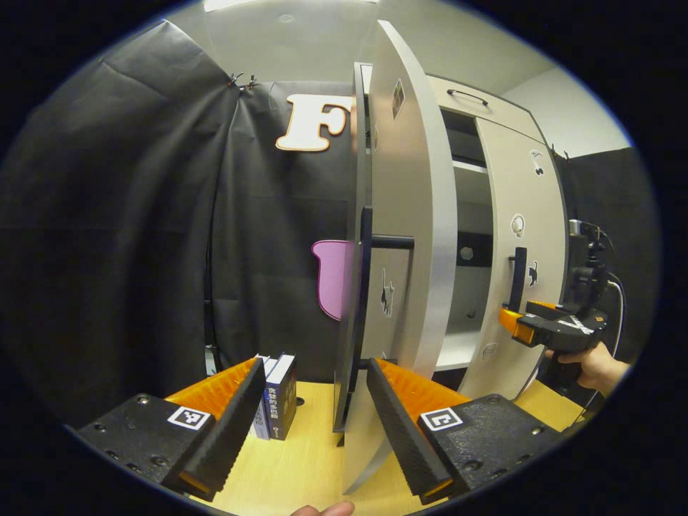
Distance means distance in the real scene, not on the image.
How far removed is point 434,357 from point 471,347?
0.464 meters

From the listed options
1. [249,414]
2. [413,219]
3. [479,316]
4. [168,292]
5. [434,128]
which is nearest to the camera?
[249,414]

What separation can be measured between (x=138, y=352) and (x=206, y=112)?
2.655 feet

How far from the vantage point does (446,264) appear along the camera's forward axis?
4.47 inches

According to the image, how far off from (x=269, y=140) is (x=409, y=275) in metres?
0.765

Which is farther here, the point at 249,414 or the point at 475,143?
the point at 475,143

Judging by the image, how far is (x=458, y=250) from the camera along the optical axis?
647mm

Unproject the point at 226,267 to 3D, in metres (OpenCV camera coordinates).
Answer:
(-0.360, 0.034, 0.641)

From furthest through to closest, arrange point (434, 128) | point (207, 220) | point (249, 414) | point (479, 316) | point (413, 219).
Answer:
point (479, 316), point (207, 220), point (413, 219), point (434, 128), point (249, 414)

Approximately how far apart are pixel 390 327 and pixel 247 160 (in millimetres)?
747

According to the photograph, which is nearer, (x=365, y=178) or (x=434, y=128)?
(x=434, y=128)

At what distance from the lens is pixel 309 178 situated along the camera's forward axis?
26.95 inches

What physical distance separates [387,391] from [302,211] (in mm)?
659

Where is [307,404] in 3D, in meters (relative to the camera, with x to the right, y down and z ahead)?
(-0.104, 0.551, 0.607)

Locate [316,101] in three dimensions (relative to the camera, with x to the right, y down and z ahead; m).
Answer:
(-0.081, -0.660, 0.658)

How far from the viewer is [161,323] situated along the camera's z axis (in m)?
0.432

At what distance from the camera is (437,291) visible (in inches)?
4.51

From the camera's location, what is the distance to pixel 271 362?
499 mm

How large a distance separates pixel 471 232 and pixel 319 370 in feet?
2.414

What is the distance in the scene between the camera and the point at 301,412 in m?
0.559

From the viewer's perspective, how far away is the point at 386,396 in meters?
0.096

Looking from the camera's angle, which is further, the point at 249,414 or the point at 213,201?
the point at 213,201

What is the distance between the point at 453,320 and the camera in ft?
2.143
